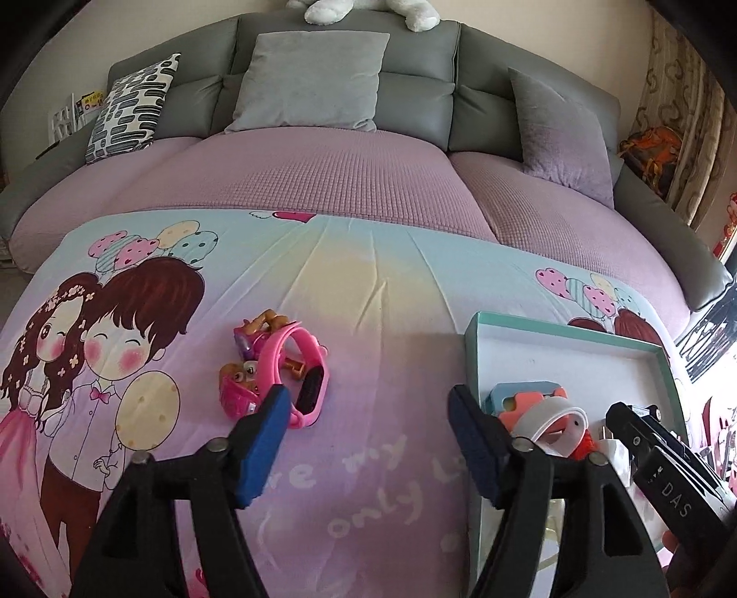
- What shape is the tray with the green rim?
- The tray is rectangular.
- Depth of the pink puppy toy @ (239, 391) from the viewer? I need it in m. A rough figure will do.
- approximately 0.14 m
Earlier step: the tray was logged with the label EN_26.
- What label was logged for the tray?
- EN_26
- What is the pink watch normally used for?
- It is worn on the wrist to tell the time.
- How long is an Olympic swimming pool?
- 50 metres
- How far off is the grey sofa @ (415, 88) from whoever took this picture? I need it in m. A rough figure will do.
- approximately 0.65 m
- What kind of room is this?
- Lounge
